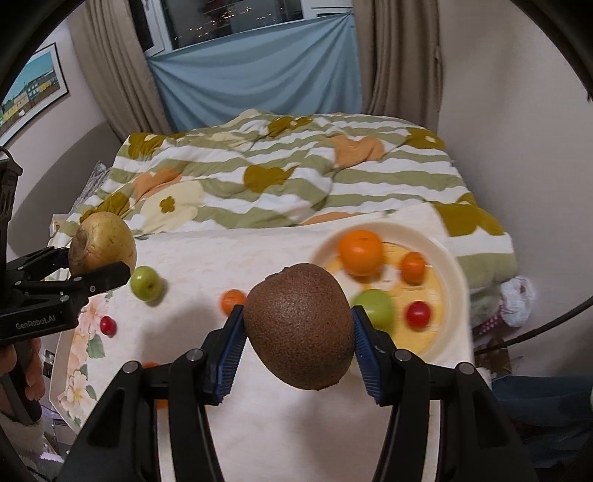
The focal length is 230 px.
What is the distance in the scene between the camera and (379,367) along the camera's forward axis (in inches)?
2.71

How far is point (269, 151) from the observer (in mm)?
890

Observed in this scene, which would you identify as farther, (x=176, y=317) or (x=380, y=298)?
(x=176, y=317)

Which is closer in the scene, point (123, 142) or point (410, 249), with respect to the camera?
point (410, 249)

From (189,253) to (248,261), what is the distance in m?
0.11

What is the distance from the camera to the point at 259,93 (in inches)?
45.99

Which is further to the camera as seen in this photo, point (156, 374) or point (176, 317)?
point (176, 317)

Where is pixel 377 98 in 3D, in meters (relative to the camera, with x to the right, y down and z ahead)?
(0.451, -0.862, 0.996)

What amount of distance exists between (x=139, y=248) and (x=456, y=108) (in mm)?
1317

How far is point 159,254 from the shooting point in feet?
1.17

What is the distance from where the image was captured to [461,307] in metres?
0.20

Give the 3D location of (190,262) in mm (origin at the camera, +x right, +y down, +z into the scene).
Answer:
(-169, 14, 335)

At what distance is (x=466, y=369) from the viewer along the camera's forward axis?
57 mm

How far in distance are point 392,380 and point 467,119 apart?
1131mm

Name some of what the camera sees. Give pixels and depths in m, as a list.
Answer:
- brown kiwi (300, 326): 0.091 m
- white floral cloth (230, 256): 0.330 m
- plate (450, 281): 0.234 m

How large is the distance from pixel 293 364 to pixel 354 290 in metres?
0.19

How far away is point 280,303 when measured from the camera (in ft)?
0.32

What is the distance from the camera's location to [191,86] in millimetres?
1081
